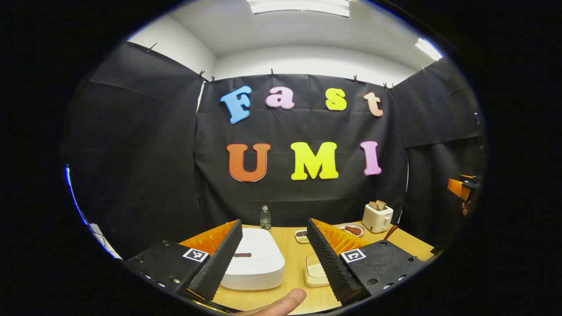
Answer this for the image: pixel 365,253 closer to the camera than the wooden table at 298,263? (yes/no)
Yes.

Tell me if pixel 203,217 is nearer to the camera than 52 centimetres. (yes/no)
No.

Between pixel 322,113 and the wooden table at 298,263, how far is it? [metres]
It comes to 1.128 metres.

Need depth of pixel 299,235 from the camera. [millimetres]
Approximately 719 millimetres.

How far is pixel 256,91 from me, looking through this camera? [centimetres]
103.5 centimetres.

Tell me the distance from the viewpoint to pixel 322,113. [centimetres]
It's roughly 103.1 centimetres from the lens.

